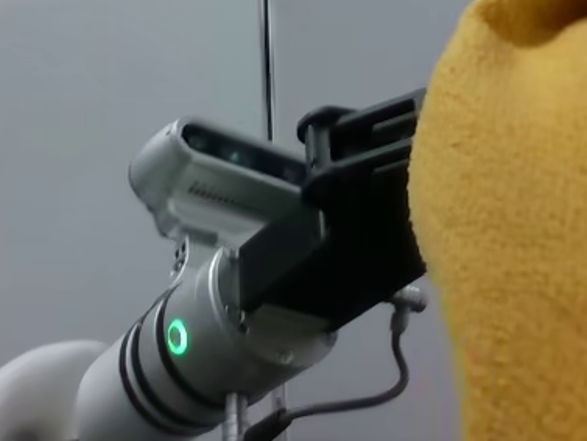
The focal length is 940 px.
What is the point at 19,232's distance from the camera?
0.731 meters

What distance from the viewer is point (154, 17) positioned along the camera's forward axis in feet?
2.511

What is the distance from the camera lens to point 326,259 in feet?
1.155

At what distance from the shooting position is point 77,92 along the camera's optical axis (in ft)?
2.470

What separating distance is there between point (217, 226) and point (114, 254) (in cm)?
32.8

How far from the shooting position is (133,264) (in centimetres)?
72.8

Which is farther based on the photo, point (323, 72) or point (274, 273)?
point (323, 72)

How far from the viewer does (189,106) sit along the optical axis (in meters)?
0.754

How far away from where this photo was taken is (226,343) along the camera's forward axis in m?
0.389

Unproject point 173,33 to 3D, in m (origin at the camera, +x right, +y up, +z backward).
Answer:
(-0.098, 0.154, -0.764)

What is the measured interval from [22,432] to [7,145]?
31.8cm

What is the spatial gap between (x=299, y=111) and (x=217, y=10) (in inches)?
4.33

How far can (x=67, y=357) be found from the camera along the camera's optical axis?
1.654ft

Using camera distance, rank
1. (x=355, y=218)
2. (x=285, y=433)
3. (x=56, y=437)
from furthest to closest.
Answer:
(x=285, y=433), (x=56, y=437), (x=355, y=218)

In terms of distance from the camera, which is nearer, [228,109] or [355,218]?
[355,218]

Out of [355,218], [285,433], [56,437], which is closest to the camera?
[355,218]

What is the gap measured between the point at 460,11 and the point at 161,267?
322 millimetres

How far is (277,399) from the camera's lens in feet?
2.325

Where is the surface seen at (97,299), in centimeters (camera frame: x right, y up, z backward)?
(-15.1, -6.1, -72.1)

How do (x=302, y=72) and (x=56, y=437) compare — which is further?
(x=302, y=72)

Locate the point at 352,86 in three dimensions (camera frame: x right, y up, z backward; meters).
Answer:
(0.048, 0.109, -0.765)

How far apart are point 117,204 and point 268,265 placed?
1.289 feet

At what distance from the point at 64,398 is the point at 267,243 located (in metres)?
0.185
